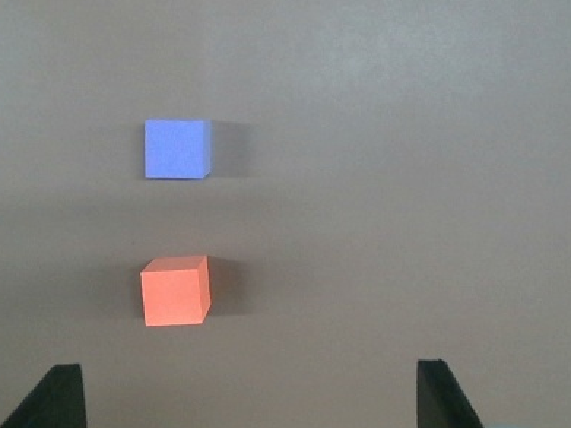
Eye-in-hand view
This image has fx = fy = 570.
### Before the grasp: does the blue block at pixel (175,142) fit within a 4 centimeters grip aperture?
no

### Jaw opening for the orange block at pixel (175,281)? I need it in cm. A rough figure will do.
7 centimeters

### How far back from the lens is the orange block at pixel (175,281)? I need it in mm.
600 millimeters

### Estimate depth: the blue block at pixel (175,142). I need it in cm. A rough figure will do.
59 centimeters

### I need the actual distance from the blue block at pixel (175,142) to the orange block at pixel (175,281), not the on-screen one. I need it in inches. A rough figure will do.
6 inches

